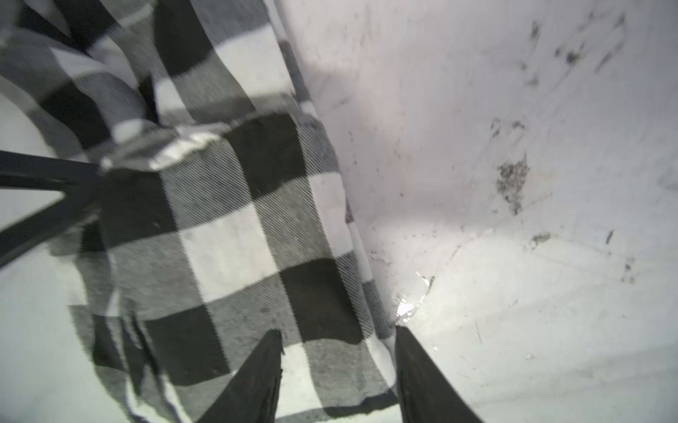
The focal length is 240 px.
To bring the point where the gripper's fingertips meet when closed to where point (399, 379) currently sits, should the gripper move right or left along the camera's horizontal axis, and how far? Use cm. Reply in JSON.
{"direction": "right", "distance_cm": 2.5}

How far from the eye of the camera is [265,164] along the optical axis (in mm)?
117

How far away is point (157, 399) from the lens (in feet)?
0.462

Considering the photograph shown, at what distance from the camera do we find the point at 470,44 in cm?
12.6

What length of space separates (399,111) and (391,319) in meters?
0.123

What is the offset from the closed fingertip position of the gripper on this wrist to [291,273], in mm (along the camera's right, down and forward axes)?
(-22, -18, 29)

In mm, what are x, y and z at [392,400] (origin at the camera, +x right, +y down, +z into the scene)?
(30, 98, 127)

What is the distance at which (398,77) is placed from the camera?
0.136 metres

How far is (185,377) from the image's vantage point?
0.134 meters

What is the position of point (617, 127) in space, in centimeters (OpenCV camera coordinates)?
(14.0, -3.7, 11.8)

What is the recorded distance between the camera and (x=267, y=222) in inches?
4.76

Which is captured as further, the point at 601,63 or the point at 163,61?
the point at 163,61

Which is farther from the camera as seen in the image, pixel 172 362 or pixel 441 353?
pixel 441 353

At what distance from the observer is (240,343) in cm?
12.9

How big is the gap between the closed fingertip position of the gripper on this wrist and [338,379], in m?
0.046

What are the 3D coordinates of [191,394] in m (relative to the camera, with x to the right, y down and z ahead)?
(-0.082, 0.101, 0.135)

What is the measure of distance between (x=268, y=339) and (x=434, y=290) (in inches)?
4.23

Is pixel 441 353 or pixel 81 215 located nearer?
pixel 81 215

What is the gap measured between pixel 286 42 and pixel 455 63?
0.097m

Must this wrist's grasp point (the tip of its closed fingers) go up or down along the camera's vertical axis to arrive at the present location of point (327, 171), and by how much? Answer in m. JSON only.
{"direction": "up", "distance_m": 0.066}

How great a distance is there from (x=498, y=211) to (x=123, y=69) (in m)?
0.255

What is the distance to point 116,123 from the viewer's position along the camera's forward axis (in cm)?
14.2

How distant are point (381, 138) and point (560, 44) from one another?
9.5cm

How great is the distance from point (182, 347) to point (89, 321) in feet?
0.285

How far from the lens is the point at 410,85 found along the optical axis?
13.5cm
